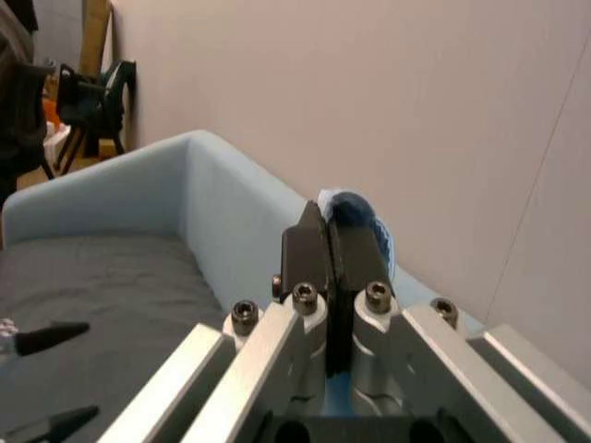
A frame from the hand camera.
Of point 118,356 and point 108,60, the lower depth value goes to point 118,356.
Of point 175,189 and point 473,58, the one sitting further away is point 175,189.
When point 375,303 and point 511,254 are compared by distance to the camera, the closer is point 375,303.
Point 91,137 lies at roughly 242.1cm from the camera.
Point 511,254 and point 108,60 are 341.1cm apart.
